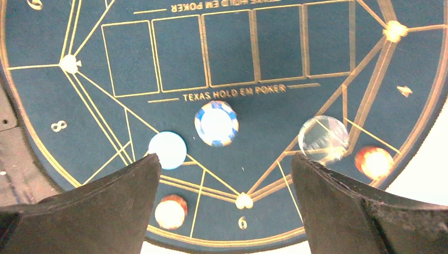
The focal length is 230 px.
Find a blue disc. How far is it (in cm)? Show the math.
Location: (167, 150)
Endpoints: (155, 135), (182, 164)
Span in the image = √((182 − 155)² + (164 − 135)²) = 40 px
Actual span ≈ 5.2 cm
Distance = focal length × actual span ÷ span in the image = 230 × 5.2 ÷ 40 = 29.9 cm
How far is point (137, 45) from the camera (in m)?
0.285
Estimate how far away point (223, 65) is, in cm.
29.0
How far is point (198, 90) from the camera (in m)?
0.296
